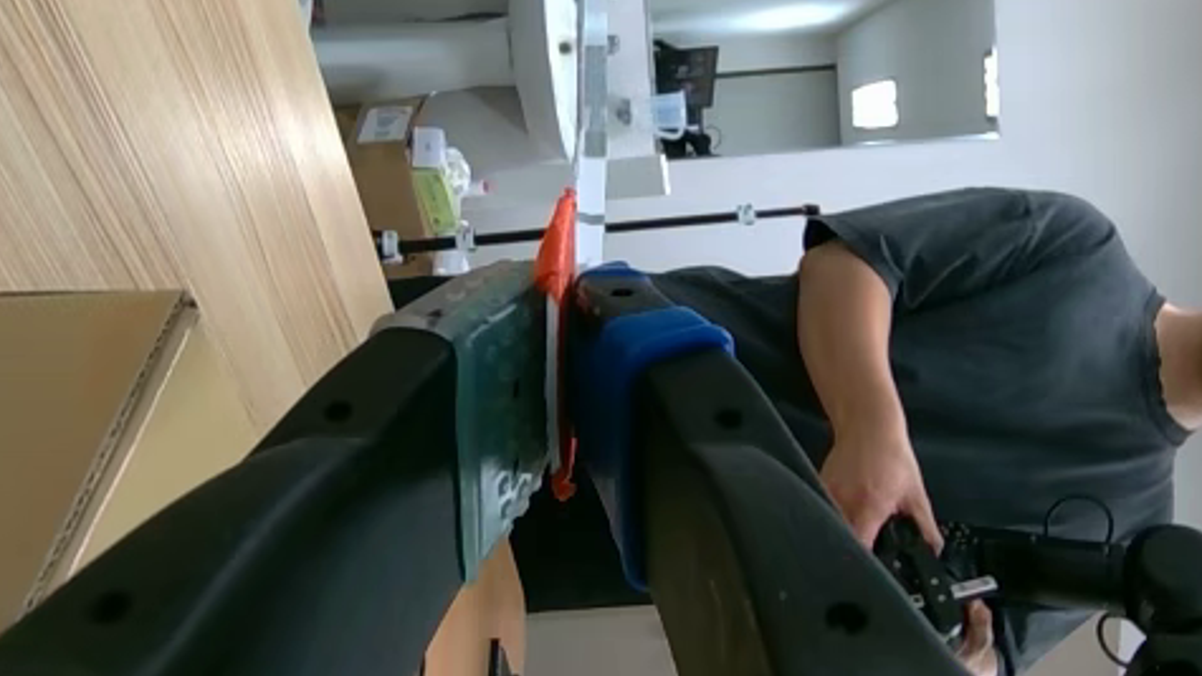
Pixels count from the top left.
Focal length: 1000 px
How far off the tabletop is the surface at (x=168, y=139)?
0.0 centimetres

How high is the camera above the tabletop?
17.8 centimetres

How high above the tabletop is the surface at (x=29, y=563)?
9.8 centimetres

